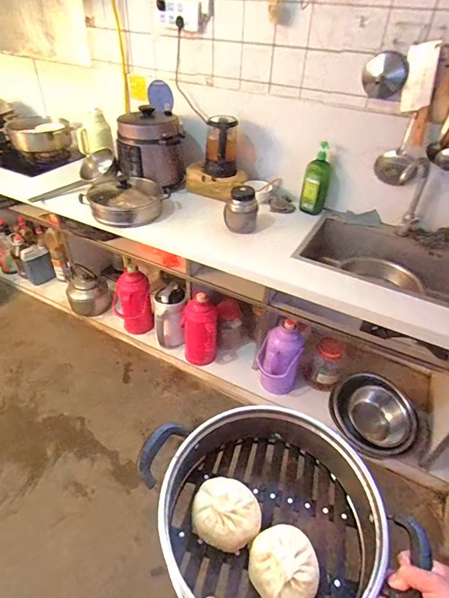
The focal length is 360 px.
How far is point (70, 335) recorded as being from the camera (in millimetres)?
1809

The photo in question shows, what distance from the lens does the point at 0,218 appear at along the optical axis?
80.77 inches

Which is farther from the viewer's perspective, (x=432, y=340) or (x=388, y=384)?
(x=388, y=384)

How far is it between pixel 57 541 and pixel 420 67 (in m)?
1.859

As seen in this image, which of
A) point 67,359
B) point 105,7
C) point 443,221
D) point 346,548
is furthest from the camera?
point 67,359

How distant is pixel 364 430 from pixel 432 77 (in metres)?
1.245

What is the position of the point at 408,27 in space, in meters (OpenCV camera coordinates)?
(0.509, -0.754, 1.005)

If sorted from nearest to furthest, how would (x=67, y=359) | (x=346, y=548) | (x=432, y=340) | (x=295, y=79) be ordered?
(x=346, y=548)
(x=432, y=340)
(x=295, y=79)
(x=67, y=359)

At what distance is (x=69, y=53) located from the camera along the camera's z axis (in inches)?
62.36

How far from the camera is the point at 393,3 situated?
0.994 metres

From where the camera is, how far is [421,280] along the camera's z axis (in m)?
1.377

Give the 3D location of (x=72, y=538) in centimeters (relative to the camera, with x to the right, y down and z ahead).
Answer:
(-51.2, 80.7, 121.9)

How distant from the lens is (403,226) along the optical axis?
133.0 centimetres

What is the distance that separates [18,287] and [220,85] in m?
1.462

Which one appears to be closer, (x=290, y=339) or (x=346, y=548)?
(x=346, y=548)

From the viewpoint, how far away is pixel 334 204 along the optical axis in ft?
4.644

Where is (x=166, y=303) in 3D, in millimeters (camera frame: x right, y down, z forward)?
(-256, 20, 1610)

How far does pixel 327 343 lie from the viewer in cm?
151.6

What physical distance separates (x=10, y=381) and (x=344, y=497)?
1578mm

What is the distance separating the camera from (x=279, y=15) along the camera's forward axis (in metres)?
1.142

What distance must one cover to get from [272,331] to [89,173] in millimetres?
1006

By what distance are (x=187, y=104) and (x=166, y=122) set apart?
0.556ft

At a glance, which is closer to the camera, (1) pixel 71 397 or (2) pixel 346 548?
(2) pixel 346 548
